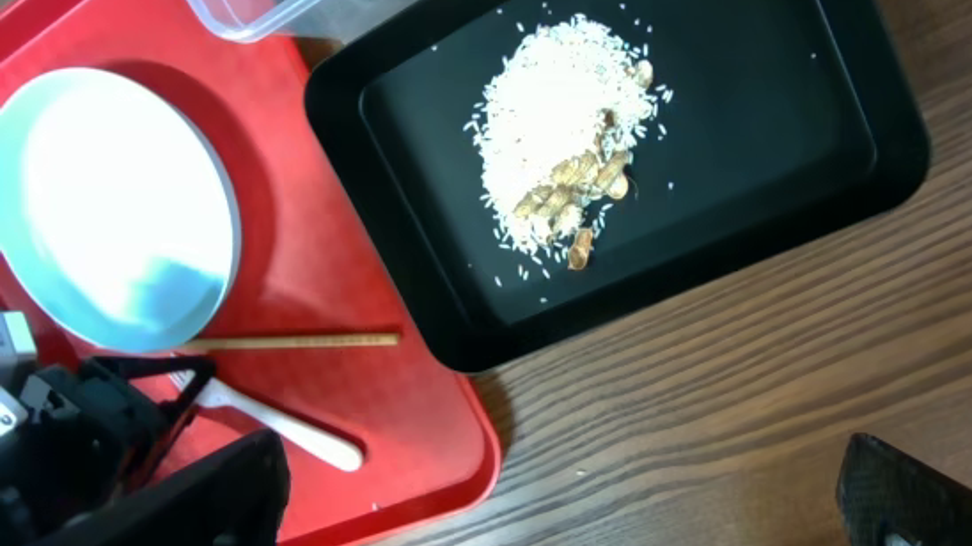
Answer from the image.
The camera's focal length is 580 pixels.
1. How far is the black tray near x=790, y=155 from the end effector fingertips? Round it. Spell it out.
twenty-five centimetres
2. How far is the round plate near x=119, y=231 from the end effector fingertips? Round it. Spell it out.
forty-two centimetres
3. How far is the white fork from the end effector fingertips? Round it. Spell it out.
thirty-five centimetres
